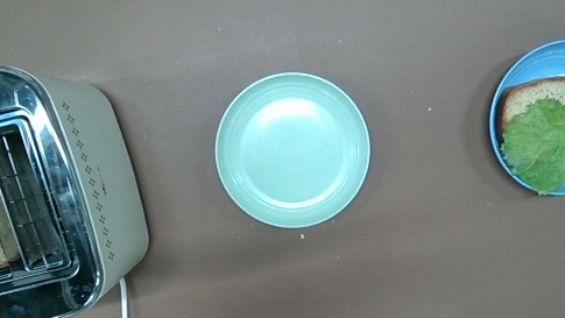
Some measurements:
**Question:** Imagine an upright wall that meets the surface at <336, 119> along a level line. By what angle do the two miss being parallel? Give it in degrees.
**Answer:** 75°

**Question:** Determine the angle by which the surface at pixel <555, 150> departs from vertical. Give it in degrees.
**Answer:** 78°

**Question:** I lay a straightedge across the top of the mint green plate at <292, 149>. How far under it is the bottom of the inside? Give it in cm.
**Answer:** 1.5 cm

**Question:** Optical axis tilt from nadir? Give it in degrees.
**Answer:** 4°

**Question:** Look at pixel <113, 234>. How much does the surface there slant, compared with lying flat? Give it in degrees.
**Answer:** 89°

